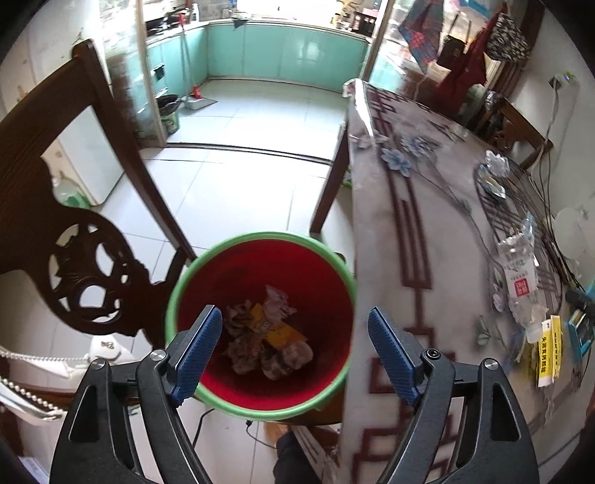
Of the two, the point at [126, 222] and the point at [357, 263], which is closest to the camera?
(a) the point at [126, 222]
(b) the point at [357, 263]

b

Range to the point at [405, 382]?
(a) 10.9 centimeters
(b) 6.5 centimeters
(c) 18.0 centimeters
(d) 29.8 centimeters

b

dist the point at [357, 263] to the point at [126, 222]?
(a) 265.1 centimeters
(b) 125.6 centimeters

b

Work out how far the point at [108, 149] is from the camera's viewpoint.
(a) 96.5 centimeters
(b) 54.4 centimeters

a

depth from camera for the point at [202, 194]
(a) 115.9 centimeters
(b) 29.0 centimeters
(c) 58.0 centimeters

a

Depth ordering question: the point at [267, 75] in front of the point at [164, 290] relative to the camera?
(a) No
(b) Yes

a

